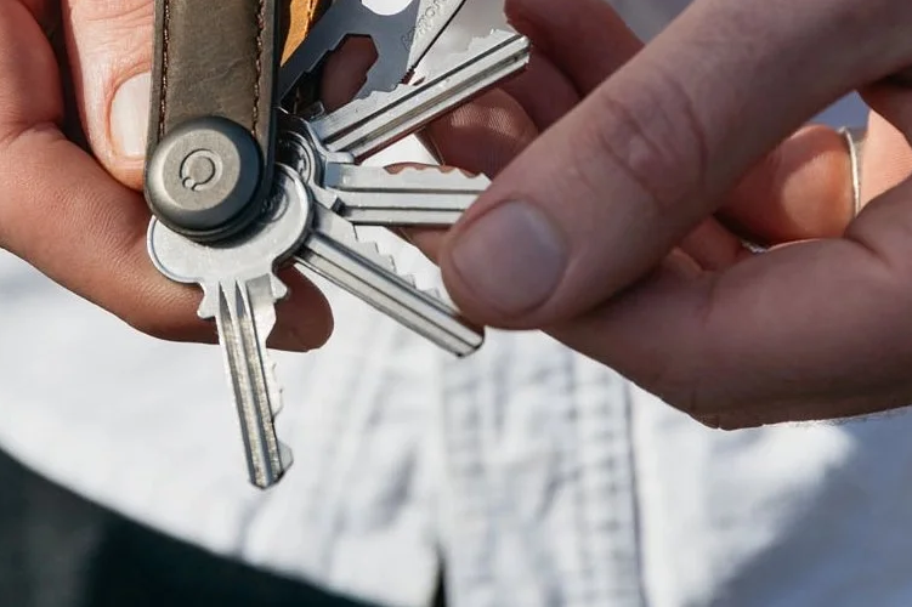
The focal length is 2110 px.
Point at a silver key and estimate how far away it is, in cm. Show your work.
Pixel: (244, 310)
Edge pixels: (259, 487), (276, 166)
Size in pixels = √((276 - 259)² + (487 - 166)²) = 321 px
Physical size ≈ 4.9 cm
Distance from the camera = focal length · physical size / size in pixels = 2110 · 4.9 / 321 = 32.2 cm
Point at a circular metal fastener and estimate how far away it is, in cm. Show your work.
Pixel: (205, 176)
Edge pixels: (151, 205), (259, 147)
Size in pixels = √((259 - 151)² + (205 - 147)²) = 123 px
Physical size ≈ 1.9 cm
Distance from the camera = focal length · physical size / size in pixels = 2110 · 1.9 / 123 = 32.6 cm
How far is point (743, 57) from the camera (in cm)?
30.1
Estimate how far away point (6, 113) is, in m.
0.339
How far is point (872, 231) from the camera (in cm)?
31.7
